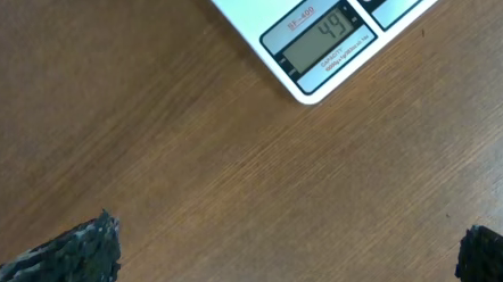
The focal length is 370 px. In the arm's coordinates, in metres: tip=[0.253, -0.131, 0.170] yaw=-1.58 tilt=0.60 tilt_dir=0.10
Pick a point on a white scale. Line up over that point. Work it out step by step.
White scale: pixel (319, 8)
Where the gripper would land: (311, 191)
Error right in the image ≈ 0.006 m
Error up in the image ≈ 0.131 m
Image right, in the arm's axes = (cos(yaw), sin(yaw)) = (cos(-1.58), sin(-1.58)) = (-0.009, -1.000)
Image up, in the arm's axes = (-sin(yaw), cos(yaw)) = (1.000, -0.009)
Move = error right × image right + error up × image up = 0.006 × (-0.009, -1.000) + 0.131 × (1.000, -0.009) = (0.131, -0.007) m
Target = tip + move = (0.253, -0.131) + (0.131, -0.007) = (0.384, -0.138) m
Distance to move = √(0.131² + (-0.007)²) = 0.131 m
Lined up before moving (within 0.02 m)? 0.131 ≥ 0.02, so no
